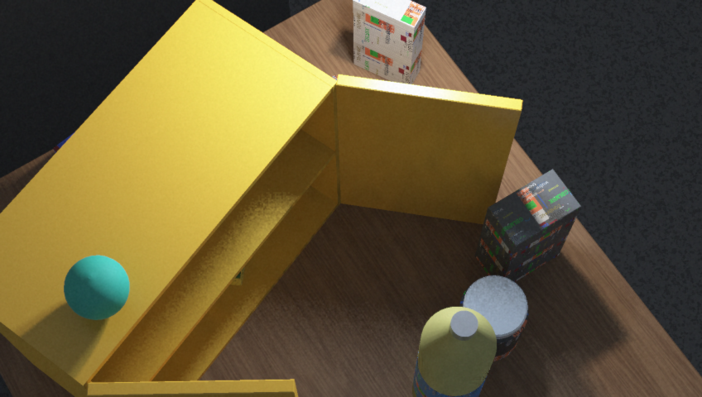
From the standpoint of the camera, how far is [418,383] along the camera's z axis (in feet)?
4.696

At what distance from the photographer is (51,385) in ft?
5.056

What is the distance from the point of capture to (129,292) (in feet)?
3.988

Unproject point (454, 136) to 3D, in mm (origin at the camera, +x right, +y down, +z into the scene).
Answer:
(126, -76, 1382)

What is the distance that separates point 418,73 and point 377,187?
24.3 centimetres

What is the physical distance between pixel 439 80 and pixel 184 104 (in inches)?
20.87

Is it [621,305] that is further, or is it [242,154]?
[621,305]

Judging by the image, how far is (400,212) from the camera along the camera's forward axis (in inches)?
64.24

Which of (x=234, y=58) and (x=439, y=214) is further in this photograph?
(x=439, y=214)

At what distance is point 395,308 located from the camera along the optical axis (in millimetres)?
1579

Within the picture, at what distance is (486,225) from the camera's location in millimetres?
1486

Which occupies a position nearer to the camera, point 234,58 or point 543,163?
point 234,58

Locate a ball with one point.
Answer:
(96, 287)

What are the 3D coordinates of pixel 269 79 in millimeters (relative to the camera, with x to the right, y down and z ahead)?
(-94, -136, 1314)

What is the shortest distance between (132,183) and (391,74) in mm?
553

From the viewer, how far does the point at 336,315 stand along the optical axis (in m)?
1.576

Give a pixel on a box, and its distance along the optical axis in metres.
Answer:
(389, 38), 1.608 metres

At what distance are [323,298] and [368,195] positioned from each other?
0.157 m

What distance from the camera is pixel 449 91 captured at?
1306 millimetres
